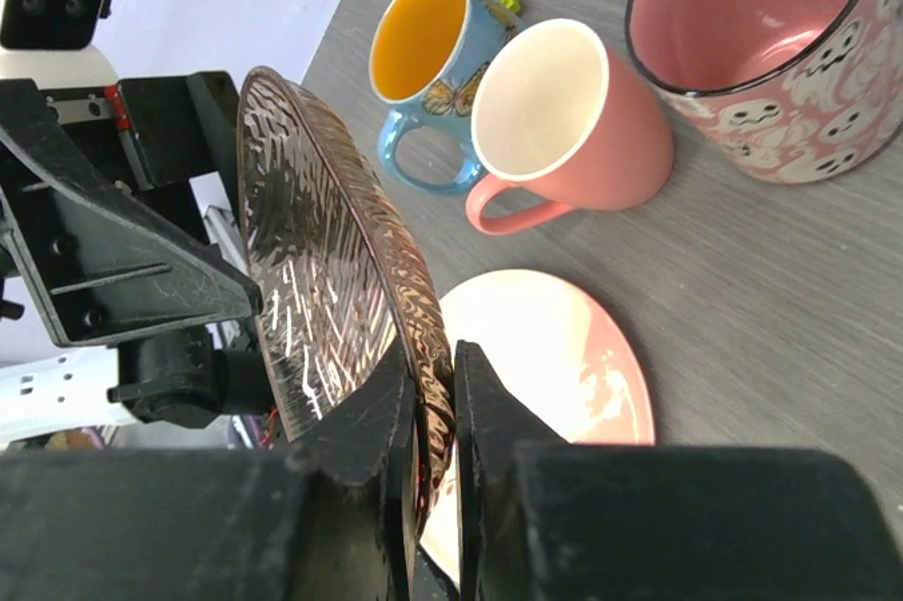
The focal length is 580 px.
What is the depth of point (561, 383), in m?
0.357
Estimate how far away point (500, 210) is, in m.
0.424
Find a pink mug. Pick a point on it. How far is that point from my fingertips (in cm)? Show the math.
Where the fingertips would meet: at (437, 347), depth ≈ 14.9 cm
Pink mug: at (581, 143), depth ≈ 26.1 cm
Ahead = object depth − fingertip depth = 26.1 − 14.9 = 11.2 cm
Right of the fingertips ≈ 6.3 cm
Down from the fingertips ≈ -8.0 cm
Distance = √(ahead² + right² + down²) = √(11.2² + 6.3² + (-8.0)²) = 15.1 cm
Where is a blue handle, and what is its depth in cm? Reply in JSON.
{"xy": [401, 123], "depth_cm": 35.6}
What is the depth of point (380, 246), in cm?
12.9
